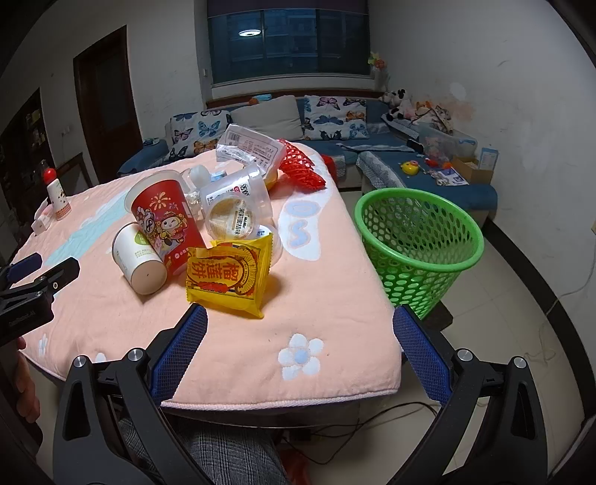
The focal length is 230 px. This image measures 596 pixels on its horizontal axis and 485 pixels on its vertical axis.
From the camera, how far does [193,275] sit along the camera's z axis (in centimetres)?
22.2

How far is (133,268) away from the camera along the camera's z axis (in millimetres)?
213

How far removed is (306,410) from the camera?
16.9cm

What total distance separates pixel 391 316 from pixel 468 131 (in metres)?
1.78

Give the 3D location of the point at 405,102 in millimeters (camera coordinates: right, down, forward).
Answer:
(1017, -1340, 1762)

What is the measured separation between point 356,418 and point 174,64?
288.1 cm

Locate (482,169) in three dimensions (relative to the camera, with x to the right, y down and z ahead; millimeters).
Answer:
(1181, -460, 1084)

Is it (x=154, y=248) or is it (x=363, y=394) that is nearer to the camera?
(x=363, y=394)

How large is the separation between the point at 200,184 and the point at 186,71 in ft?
7.28

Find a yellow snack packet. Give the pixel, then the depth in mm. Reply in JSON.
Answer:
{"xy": [227, 278], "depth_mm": 223}

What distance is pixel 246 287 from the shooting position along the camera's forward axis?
218 mm

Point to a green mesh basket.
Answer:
[421,246]

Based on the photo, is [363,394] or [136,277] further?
[136,277]

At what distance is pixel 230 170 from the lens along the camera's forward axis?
21.41 inches

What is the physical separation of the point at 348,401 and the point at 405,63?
2.68 m

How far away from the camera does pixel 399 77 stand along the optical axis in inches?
72.63

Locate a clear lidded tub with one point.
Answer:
(235, 212)

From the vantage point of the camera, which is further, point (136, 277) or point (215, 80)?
point (215, 80)

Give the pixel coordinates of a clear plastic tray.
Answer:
[250, 149]

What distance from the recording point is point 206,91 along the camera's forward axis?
1.98 meters

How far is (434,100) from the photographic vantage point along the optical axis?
148.6 cm
